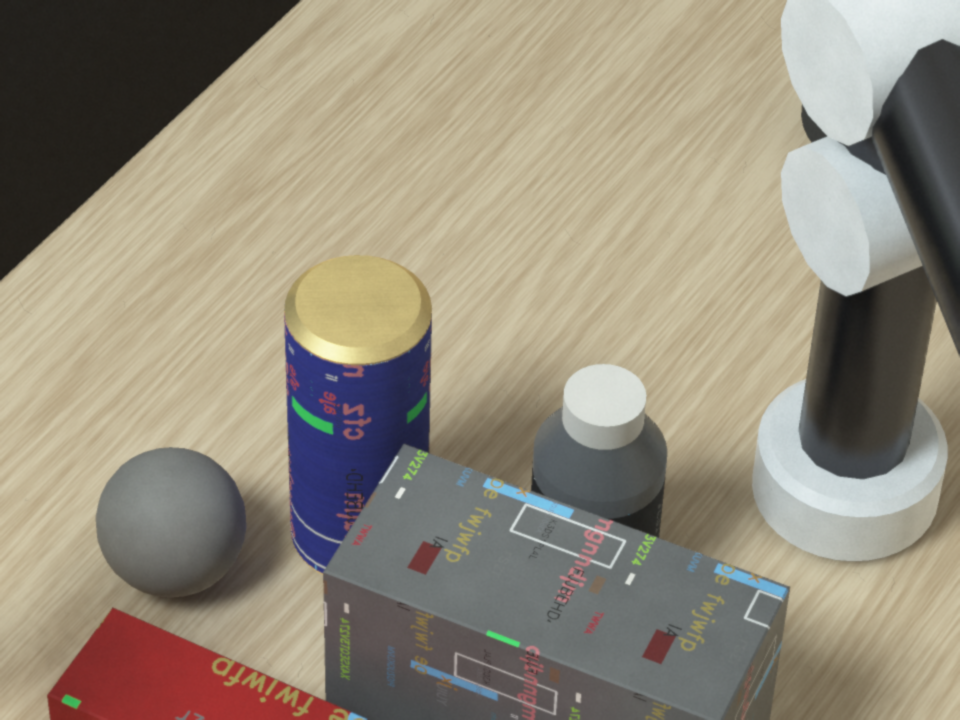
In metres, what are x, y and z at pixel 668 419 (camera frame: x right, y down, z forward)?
(0.076, 0.024, 1.309)

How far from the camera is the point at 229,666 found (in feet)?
3.860

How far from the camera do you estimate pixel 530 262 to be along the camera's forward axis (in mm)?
1366

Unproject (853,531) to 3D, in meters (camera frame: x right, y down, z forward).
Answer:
(0.143, 0.065, 1.245)

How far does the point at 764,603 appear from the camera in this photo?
113.0cm

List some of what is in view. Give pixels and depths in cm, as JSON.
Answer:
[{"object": "ball", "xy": [170, 522], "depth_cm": 120.3}]

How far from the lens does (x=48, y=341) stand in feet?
4.361

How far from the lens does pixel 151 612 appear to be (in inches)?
48.76

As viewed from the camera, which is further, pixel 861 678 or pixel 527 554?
pixel 861 678

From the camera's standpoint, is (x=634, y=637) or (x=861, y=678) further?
(x=861, y=678)

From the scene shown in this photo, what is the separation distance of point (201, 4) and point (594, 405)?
0.501 m

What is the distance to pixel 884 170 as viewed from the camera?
3.607ft

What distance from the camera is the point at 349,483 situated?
120.1 cm

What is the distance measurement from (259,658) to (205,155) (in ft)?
0.886

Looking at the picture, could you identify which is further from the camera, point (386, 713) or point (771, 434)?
point (771, 434)

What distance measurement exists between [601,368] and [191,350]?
0.694 ft

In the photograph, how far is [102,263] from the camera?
135.9cm

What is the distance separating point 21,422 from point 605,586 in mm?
287
